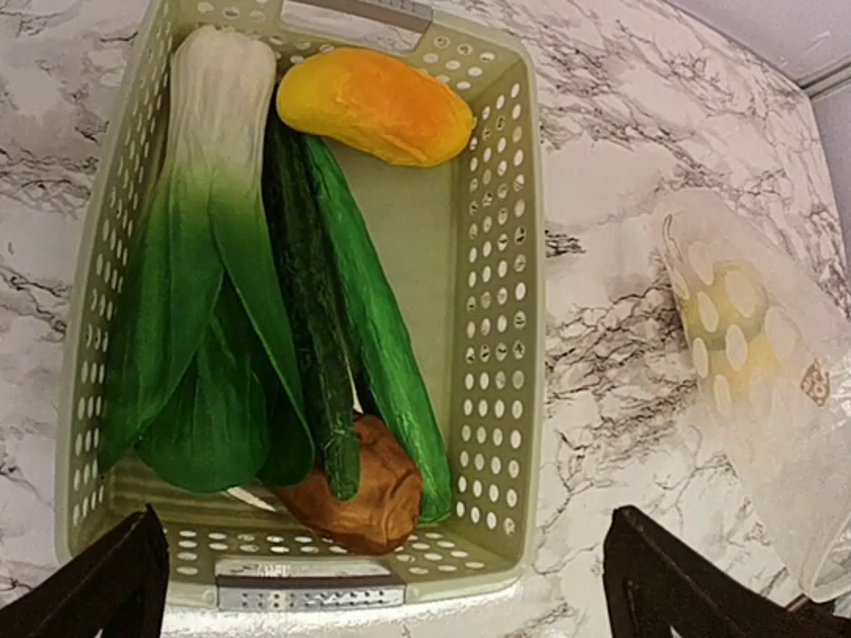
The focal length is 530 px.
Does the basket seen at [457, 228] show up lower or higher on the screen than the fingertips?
higher
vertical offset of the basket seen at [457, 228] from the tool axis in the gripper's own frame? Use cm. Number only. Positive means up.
-2.7
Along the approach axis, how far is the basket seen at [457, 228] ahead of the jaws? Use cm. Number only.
25.1
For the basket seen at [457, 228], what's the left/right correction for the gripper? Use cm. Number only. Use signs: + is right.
+4.8
